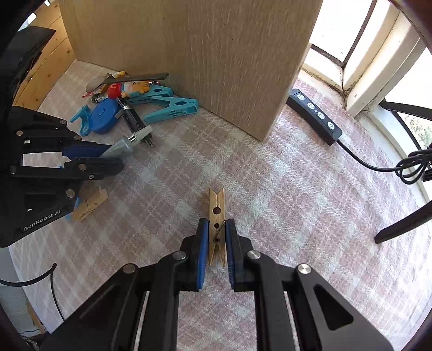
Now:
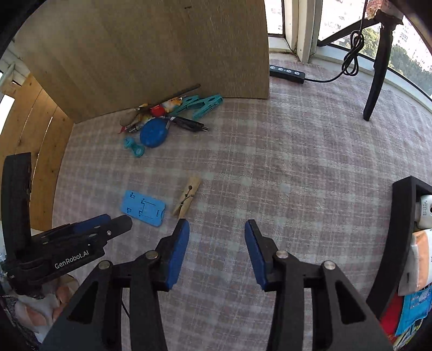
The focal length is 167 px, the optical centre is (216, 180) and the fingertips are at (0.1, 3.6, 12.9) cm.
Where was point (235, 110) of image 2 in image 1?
[203, 135]
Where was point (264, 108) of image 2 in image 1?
[245, 154]
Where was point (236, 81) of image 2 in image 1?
[225, 95]
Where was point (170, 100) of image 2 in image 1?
[133, 82]
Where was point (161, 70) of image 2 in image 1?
[144, 38]
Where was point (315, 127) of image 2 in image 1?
[301, 226]
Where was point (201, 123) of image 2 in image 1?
[149, 132]
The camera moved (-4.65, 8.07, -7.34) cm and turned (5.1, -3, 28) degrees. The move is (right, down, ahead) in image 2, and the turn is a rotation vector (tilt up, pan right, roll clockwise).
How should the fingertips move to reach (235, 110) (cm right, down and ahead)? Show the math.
In image 1: (203, 135)
Lens distortion: too large to triangulate
Depth: about 21.9 cm
Right of the camera: about 2.7 cm
Down from the camera: about -9.8 cm
From the fingertips = (right, down, depth) - fingertips = (2.7, -9.8, 21.9) - (0.1, 3.6, 12.9) = (2.6, -13.4, 9.0) cm
If I closed now, would that point be between the fingertips? no
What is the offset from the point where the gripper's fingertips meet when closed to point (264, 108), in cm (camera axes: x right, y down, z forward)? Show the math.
In image 1: (245, 154)
Lens distortion: too large to triangulate
Depth: about 21.0 cm
Right of the camera: about 6.7 cm
Down from the camera: about -10.0 cm
From the fingertips = (right, down, depth) - fingertips = (6.7, -10.0, 21.0) - (0.1, 3.6, 12.9) = (6.6, -13.6, 8.1) cm
If I closed now, would that point be between the fingertips? no
